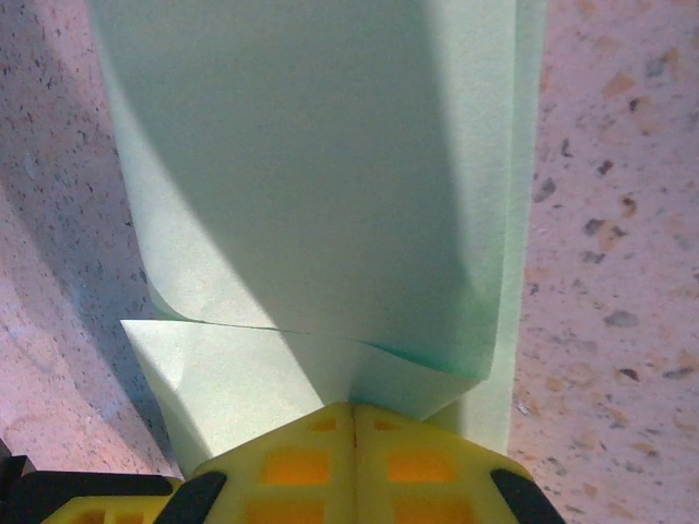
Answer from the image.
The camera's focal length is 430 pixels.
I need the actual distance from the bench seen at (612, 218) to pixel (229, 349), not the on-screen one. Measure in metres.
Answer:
0.090
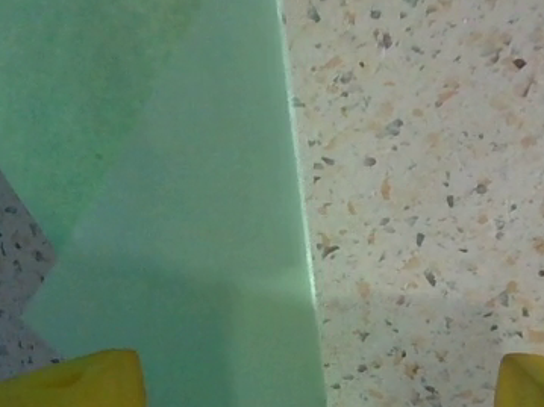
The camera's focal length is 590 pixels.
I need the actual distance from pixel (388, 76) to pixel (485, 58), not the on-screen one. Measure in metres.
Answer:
0.020
